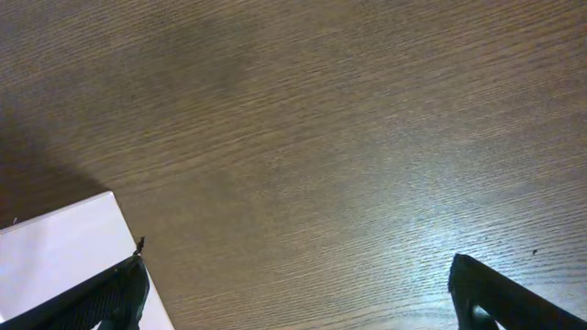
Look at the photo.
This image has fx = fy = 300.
Along the camera's viewing axis, point column 157, row 86 is 22.0 cm out.
Looking through the camera, point column 404, row 91 is about 21.3 cm away.
The z-distance from the camera to point column 543, row 218 is 22.2 cm.
Measured in 3D, the distance from point column 492, row 265 to point column 359, row 269 is 10.3 cm.
Along the camera's viewing axis, point column 435, row 125 is 21.5 cm out.
Relative to the camera, point column 492, row 265 sits at a depth of 22.9 cm.
